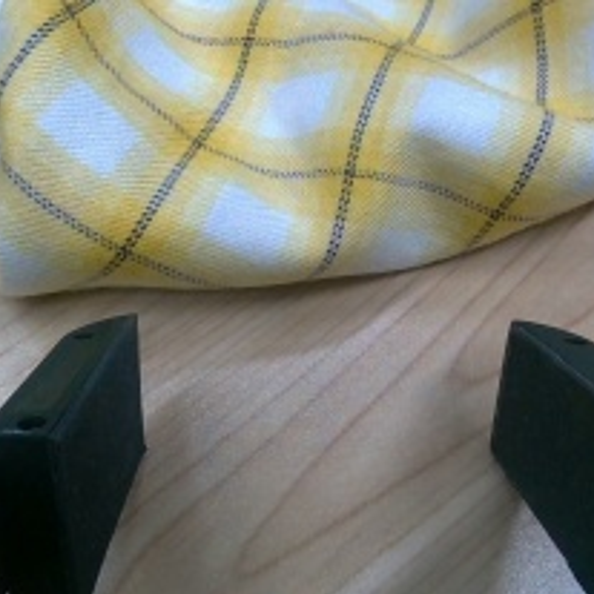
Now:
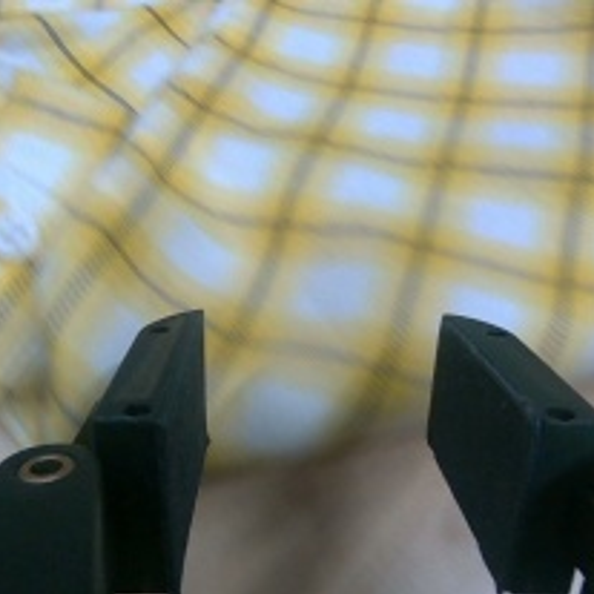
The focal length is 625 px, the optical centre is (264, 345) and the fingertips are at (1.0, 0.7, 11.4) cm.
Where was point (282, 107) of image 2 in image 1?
out of view
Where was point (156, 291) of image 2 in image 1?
[121, 83]
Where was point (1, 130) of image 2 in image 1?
out of view
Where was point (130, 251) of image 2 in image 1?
[90, 29]
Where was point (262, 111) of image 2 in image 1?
out of view
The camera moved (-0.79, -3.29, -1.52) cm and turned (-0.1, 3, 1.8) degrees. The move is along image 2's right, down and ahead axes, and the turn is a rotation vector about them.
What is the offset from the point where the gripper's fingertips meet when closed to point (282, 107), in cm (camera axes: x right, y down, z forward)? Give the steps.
Match in image 1: out of view, so can't triangulate
Depth: about 17.2 cm
Right of the camera = (x - centre x) * depth / focal length = (282 - 264) * 17.2 / 625 = 0.5 cm
Down from the camera = (y - centre y) * depth / focal length = (107 - 345) * 17.2 / 625 = -6.5 cm
Offset = (right, down, depth) - fingertips = (0.5, -6.5, 17.2) - (1.0, 0.7, 11.4) = (-0.5, -7.2, 5.8) cm
Between the fingers? no
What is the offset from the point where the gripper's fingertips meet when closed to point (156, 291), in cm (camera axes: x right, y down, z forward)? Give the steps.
Match in image 1: (121, 83)
Lens distortion: small
With the camera's turn undone = (121, 83) rotated by (0.1, -3, -1.8) degrees = (78, 83)
Shift in y = 83 - 291 = -208 px
Pixels from centre = 83 - 345 = -262 px
Depth = (focal length * move down - pixels from centre * move ahead) / shift = (625 * (-3.29) - (-262) * (-1.52)) / (-208) = (-2056.25 - 398.24) / (-208) = -2454.49 / (-208) = 11.8 cm
Right of the camera = (x - centre x) * depth / focal length = (156 - 264) * 11.8 / 625 = -2.0 cm
Down from the camera = (y - centre y) * depth / focal length = (291 - 345) * 11.8 / 625 = -1.0 cm
Offset = (right, down, depth) - fingertips = (-2.0, -1.0, 11.8) - (1.0, 0.7, 11.4) = (-3.0, -1.7, 0.4) cm
Between the fingers? maybe
